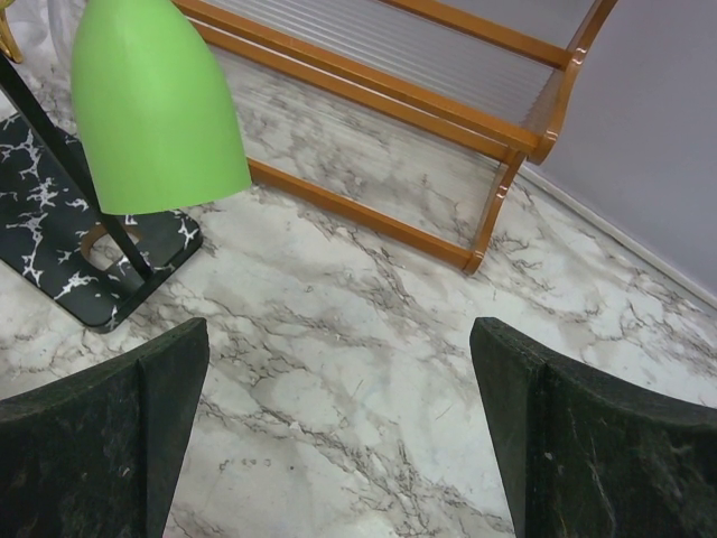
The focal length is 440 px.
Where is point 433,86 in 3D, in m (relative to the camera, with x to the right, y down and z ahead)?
(0.084, -0.214, 0.510)

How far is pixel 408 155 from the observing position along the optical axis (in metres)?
0.549

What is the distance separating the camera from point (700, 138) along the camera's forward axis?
42.8cm

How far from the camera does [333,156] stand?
0.534 m

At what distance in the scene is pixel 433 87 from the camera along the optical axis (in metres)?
0.510

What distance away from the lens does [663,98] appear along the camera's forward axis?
0.427m

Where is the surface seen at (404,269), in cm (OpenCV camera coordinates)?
(4.8, -0.2, 47.5)

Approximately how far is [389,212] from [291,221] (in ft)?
0.364

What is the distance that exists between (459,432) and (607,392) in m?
0.348

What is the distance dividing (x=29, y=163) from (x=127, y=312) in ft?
0.667

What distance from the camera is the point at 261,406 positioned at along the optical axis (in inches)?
15.47

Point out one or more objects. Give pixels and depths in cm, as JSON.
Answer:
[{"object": "green bowl", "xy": [151, 107], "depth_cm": 20.2}]

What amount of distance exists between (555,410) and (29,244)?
483 mm

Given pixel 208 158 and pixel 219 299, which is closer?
pixel 208 158

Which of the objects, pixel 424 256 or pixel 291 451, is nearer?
pixel 291 451

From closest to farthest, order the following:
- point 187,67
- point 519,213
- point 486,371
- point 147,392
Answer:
1. point 147,392
2. point 486,371
3. point 187,67
4. point 519,213

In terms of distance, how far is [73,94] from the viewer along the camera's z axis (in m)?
0.212

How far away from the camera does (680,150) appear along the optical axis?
17.63 inches
